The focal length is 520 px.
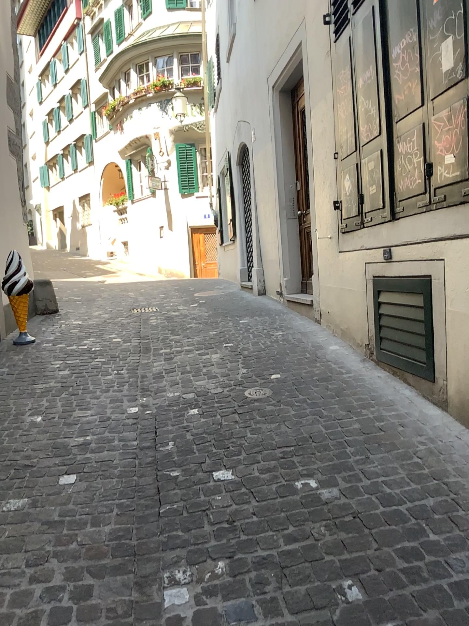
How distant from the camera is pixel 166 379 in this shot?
4023mm

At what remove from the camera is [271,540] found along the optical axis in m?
2.03

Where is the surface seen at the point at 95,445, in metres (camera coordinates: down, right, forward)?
(0.76, -0.79, 2.95)

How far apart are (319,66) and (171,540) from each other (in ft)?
13.9

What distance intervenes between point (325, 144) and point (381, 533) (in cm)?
369

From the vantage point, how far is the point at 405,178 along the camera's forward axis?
10.5ft

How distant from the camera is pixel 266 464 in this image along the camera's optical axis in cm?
260

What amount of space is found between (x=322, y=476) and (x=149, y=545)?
0.85 meters

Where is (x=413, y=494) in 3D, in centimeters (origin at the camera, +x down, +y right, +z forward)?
(78, 76, 224)

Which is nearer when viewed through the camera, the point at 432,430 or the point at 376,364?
the point at 432,430

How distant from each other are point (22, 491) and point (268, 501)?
1.18 meters

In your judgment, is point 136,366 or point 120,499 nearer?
point 120,499

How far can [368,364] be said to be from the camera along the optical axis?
4.05m

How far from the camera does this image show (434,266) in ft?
9.88

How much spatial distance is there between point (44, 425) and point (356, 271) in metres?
2.60

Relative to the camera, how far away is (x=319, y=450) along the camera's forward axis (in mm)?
2689

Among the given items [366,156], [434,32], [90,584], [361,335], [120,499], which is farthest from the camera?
[361,335]

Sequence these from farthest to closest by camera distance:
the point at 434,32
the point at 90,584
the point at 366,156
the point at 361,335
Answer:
the point at 361,335 > the point at 366,156 > the point at 434,32 > the point at 90,584

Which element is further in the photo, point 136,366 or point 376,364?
point 136,366

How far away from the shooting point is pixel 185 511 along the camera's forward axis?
7.48 feet

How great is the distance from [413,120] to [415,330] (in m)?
1.27

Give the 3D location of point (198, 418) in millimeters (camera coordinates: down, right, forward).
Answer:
(667, -235, 3254)

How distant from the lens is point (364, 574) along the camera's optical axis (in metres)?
1.80
